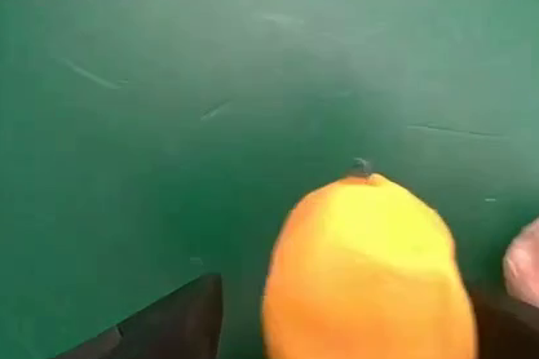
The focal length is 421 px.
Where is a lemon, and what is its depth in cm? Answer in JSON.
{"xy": [369, 315], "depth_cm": 8.0}
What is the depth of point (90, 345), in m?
0.07
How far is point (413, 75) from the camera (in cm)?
11.0
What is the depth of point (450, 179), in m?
0.12
